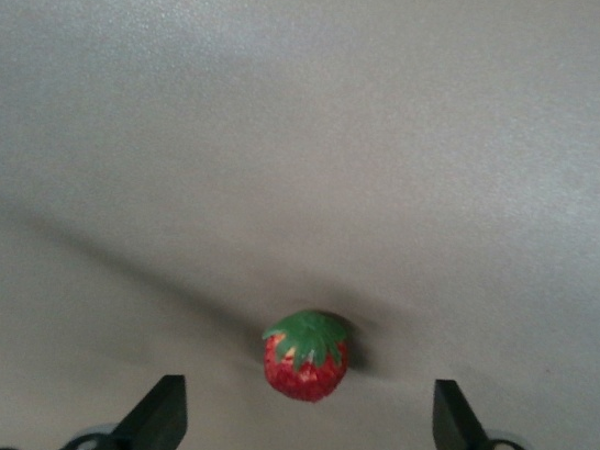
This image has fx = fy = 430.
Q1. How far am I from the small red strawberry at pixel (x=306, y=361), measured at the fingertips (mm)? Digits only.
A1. 27

